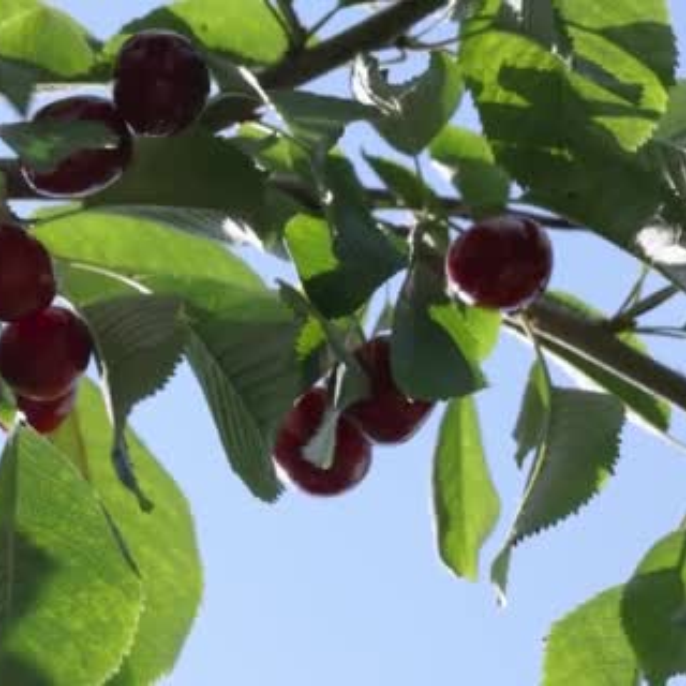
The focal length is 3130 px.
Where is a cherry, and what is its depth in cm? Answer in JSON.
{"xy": [84, 161], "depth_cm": 58.2}
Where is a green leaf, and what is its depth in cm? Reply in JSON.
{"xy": [564, 466], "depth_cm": 65.2}
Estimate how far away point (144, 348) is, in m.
0.59
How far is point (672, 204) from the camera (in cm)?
61.1
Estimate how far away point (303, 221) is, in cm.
60.7
